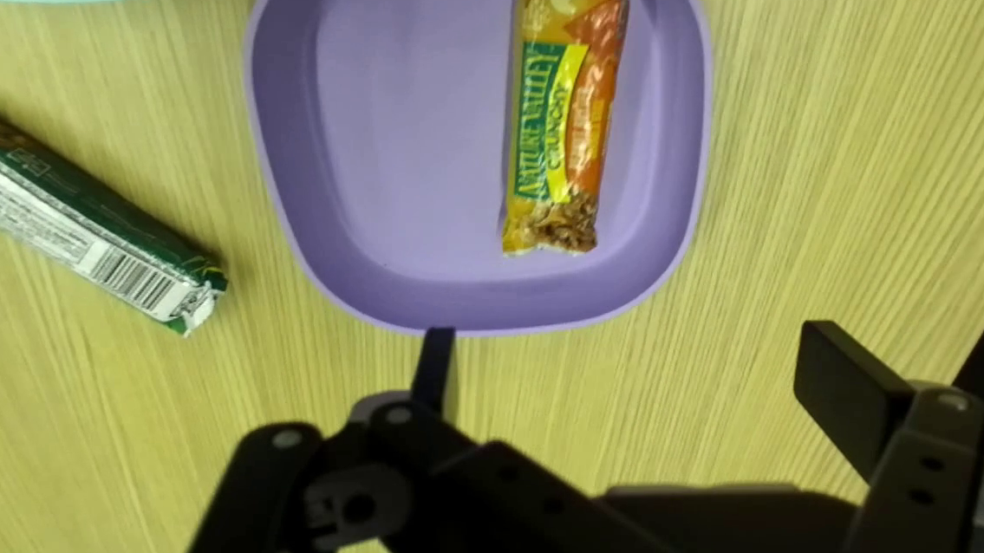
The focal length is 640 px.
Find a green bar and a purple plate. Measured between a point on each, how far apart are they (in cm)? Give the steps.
Green bar: pixel (91, 225), depth ≈ 29.1 cm
Purple plate: pixel (407, 147), depth ≈ 29.8 cm
Offset in the image plane ≈ 14.8 cm
Depth offset = 29.8 - 29.1 = 0.7 cm
Total distance = √(offset in the image plane² + depth offset²) = √(14.8² + 0.7²) = 14.8 cm
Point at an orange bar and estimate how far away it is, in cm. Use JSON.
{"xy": [563, 116], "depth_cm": 25.5}
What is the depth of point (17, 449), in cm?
42.3
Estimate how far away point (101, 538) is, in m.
0.480
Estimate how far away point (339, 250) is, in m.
0.310
